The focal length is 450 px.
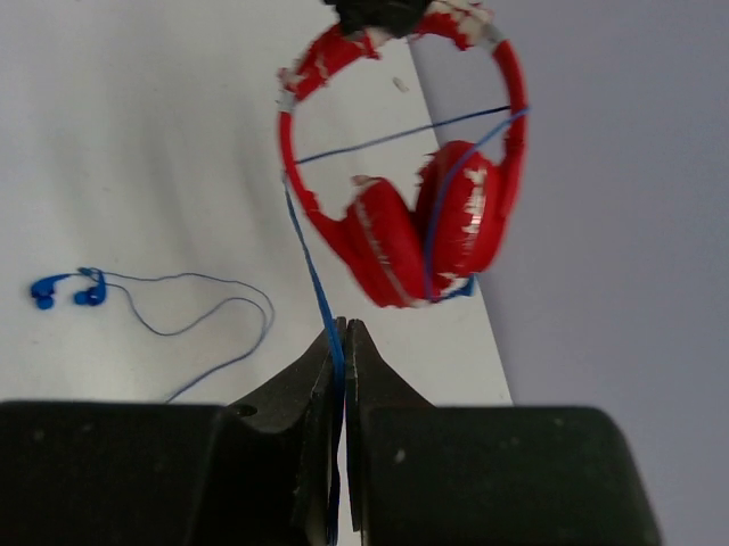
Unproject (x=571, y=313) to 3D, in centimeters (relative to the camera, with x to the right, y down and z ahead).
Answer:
(28.0, 4.6, 60.2)

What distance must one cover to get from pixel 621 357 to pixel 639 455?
0.408ft

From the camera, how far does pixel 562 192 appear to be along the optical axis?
1.952 ft

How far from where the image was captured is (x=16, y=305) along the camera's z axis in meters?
0.340

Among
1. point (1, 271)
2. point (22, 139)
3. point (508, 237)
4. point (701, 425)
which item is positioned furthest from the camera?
point (508, 237)

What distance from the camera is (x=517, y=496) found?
0.031m

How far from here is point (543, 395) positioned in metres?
0.644

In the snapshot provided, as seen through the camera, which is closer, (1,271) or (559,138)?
(1,271)

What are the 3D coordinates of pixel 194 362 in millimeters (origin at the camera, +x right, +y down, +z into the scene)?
(-157, 76, 410)

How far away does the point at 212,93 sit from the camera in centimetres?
49.5

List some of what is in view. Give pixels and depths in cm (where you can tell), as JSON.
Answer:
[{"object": "thin blue cord", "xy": [320, 292]}, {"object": "headphones", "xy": [410, 228], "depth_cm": 28.5}]

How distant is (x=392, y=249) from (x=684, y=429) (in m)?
0.469

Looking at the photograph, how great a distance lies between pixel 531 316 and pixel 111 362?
20.98 inches

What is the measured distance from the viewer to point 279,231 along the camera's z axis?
0.503m

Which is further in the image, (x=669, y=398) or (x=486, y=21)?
(x=669, y=398)

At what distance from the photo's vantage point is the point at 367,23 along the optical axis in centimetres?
25.9

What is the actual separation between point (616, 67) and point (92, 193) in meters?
0.588

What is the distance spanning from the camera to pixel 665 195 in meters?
0.504
